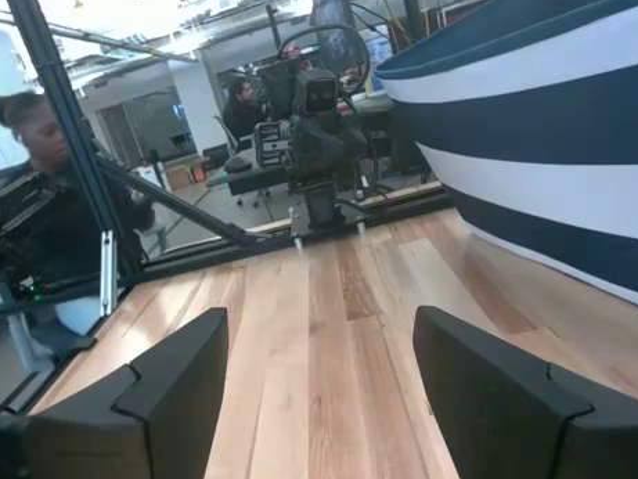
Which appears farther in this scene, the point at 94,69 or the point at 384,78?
the point at 94,69

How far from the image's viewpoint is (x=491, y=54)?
33.6 centimetres

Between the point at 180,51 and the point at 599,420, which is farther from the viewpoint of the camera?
the point at 180,51

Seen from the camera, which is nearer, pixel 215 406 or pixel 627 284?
pixel 215 406

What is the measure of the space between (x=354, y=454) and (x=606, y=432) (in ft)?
0.986

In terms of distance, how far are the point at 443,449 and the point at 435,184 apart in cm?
61.4

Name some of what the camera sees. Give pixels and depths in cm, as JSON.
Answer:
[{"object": "table", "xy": [305, 355], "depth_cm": 45.7}]

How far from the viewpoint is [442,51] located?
579mm

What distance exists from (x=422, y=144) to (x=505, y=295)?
193 mm

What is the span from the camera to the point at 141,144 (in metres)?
4.762

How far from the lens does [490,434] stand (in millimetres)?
75

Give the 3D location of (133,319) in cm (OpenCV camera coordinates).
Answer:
(-27.9, 12.0, 64.8)

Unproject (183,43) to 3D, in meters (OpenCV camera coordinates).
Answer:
(-1.447, -2.082, 4.657)

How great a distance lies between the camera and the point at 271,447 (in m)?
0.345

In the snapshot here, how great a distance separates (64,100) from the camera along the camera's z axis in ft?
2.262

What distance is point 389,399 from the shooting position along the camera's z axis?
369 mm

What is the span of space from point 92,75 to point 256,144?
15.694ft

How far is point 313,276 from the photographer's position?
63.5 cm
